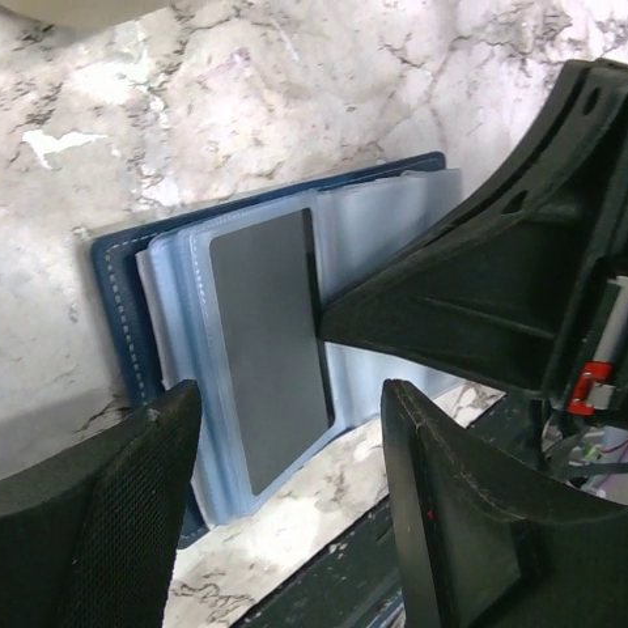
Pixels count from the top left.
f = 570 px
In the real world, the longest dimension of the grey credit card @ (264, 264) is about 8 centimeters.
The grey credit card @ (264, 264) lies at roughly 18 centimeters from the camera.
